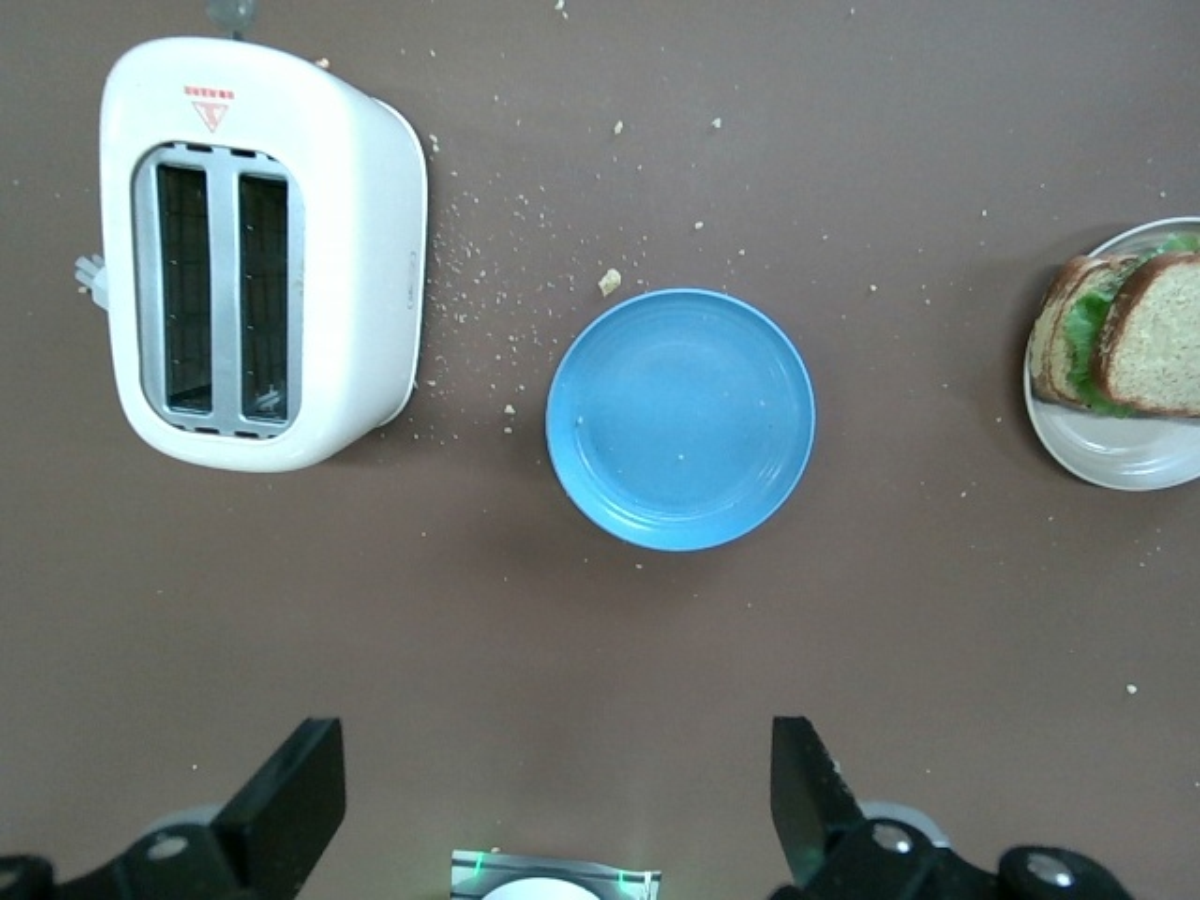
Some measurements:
Question: Give three numbers, x, y, z, in meters: the position of the crusty toast slice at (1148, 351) relative to the camera, with axes x right, y down, z forward.
Answer: (0.347, -0.068, 0.460)

Question: Where is the white toaster located with respect to the camera? Answer as x, y, z in meters, with axes x right, y down, z forward.
Answer: (-0.177, -0.140, 0.375)

